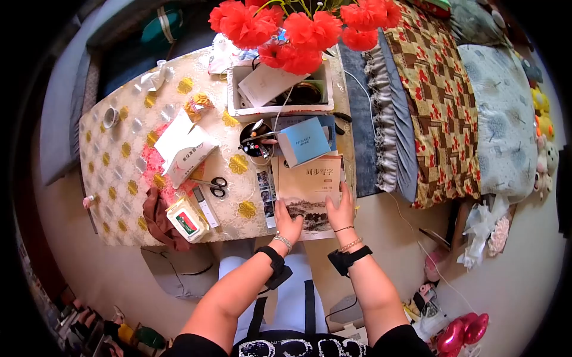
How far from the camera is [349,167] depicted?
60.3 cm

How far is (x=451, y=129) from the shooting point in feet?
2.100

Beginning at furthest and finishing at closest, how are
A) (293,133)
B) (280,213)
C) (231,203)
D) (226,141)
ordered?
(231,203) > (226,141) > (280,213) > (293,133)

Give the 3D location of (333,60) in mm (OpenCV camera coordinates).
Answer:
(144, -458, 508)

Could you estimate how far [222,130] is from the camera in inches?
20.89

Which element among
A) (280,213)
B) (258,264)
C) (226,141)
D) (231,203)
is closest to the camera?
(258,264)

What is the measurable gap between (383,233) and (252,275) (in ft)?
4.078

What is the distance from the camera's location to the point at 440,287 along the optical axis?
134.3 centimetres

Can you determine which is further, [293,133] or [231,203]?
[231,203]

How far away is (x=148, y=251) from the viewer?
91.8 cm

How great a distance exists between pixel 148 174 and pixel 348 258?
704 mm

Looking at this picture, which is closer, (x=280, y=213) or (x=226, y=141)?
(x=280, y=213)

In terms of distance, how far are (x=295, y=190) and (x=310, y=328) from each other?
0.413m

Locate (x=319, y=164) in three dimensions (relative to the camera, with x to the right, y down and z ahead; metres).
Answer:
(0.082, -0.080, 0.534)

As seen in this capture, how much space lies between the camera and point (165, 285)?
99.6 centimetres

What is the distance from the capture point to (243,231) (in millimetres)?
624

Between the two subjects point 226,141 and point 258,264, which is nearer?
point 258,264

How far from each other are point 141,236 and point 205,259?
0.498 metres

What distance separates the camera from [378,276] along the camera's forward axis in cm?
34.3

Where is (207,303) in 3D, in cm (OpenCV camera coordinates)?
(-14.3, 19.0, 24.4)

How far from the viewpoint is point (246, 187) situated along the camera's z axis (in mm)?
586

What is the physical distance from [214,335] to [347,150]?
2.017 ft

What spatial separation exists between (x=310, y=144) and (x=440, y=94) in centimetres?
80.0
